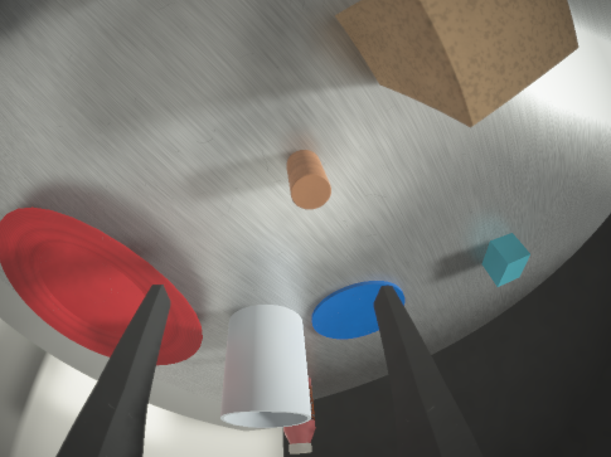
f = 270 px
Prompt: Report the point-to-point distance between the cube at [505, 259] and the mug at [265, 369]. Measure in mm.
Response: 232 mm

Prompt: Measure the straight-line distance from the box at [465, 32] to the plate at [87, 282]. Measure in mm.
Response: 315 mm

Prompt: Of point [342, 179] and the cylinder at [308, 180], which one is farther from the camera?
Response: point [342, 179]

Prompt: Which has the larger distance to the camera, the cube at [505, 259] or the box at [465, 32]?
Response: the cube

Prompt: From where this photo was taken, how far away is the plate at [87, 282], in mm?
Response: 199 mm

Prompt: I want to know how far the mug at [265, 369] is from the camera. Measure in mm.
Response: 189 mm

